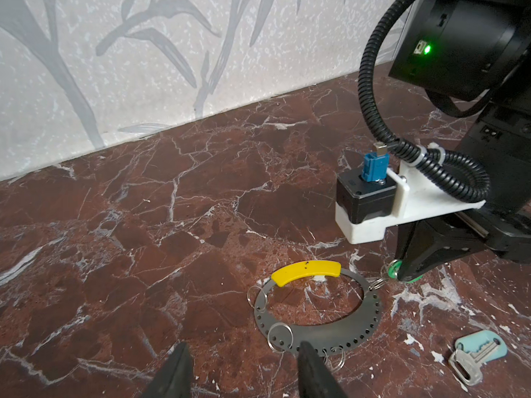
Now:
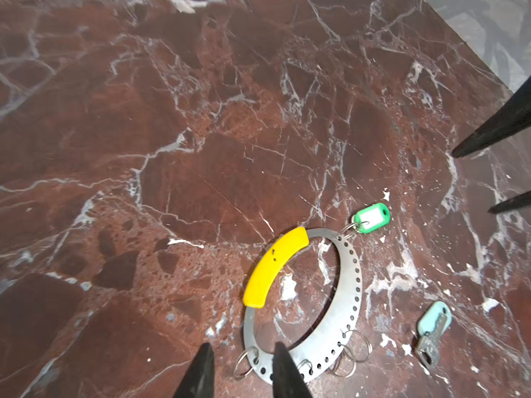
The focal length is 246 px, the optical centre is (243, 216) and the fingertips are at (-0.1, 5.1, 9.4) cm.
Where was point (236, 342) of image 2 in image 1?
[274, 293]
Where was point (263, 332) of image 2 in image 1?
[295, 294]
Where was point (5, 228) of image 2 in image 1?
[177, 212]
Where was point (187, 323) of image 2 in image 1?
[247, 272]
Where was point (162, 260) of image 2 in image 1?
[240, 239]
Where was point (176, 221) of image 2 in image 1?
[253, 222]
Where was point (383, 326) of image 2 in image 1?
[409, 328]
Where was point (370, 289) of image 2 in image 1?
[399, 296]
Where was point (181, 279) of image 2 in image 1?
[249, 250]
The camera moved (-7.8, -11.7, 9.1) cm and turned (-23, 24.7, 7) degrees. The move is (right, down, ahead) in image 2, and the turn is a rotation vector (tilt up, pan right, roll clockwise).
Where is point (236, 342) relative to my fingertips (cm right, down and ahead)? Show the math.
Same point in image 1: (274, 293)
Lens distortion: small
Corrected for the turn = (274, 293) rotated by (23, -24.7, -7) degrees = (168, 194)
Parallax in y = 194 - 342 = -148 px
Pixels from centre = 194 - 216 = -22 px
Depth = (focal length × move down - pixels from centre × move ahead) / parallax = (246 × (-11.7) - (-22) × 9.1) / (-148) = (-2878.2 - (-200.2)) / (-148) = -2678 / (-148) = 18.1 cm
Right of the camera ≈ -0.5 cm
Down from the camera ≈ 8.7 cm
Offset = (right, down, depth) - fingertips = (-0.5, 8.7, 18.1) - (-0.1, 5.1, 9.4) = (-0.4, 3.6, 8.7) cm
Would the fingertips close on that exact spot? no
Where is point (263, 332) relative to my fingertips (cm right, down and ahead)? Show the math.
Same point in image 1: (295, 294)
Lens distortion: small
Corrected for the turn = (295, 294) rotated by (23, -24.7, -7) degrees = (189, 191)
Parallax in y = 191 - 332 = -141 px
Pixels from centre = 191 - 216 = -25 px
Depth = (focal length × move down - pixels from centre × move ahead) / parallax = (246 × (-11.7) - (-25) × 9.1) / (-141) = (-2878.2 - (-227.5)) / (-141) = -2650.7 / (-141) = 18.8 cm
Right of the camera ≈ 1.5 cm
Down from the camera ≈ 8.3 cm
Offset = (right, down, depth) - fingertips = (1.5, 8.3, 18.8) - (-0.1, 5.1, 9.4) = (1.6, 3.2, 9.4) cm
Would the fingertips close on that exact spot? no
